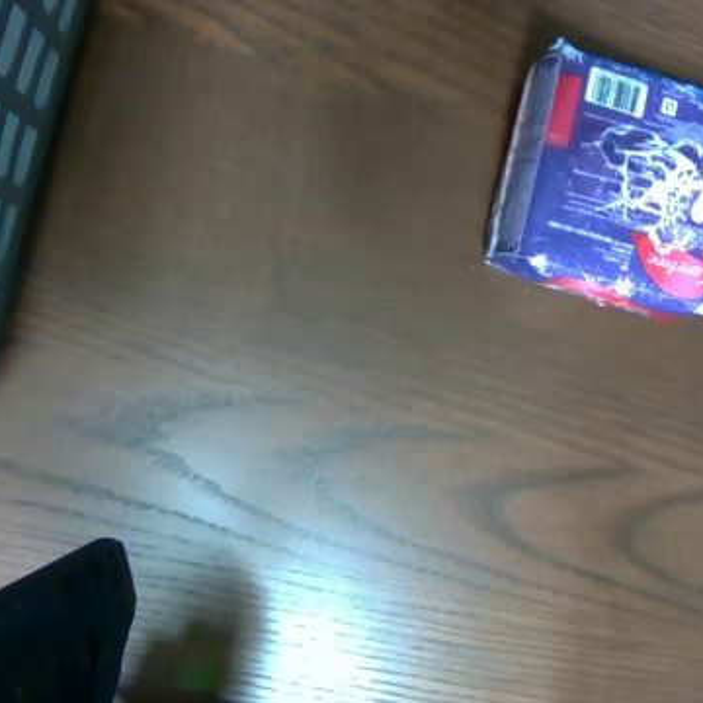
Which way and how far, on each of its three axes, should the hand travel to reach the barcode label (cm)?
right: 9.6, then up: 4.7, then forward: 28.2
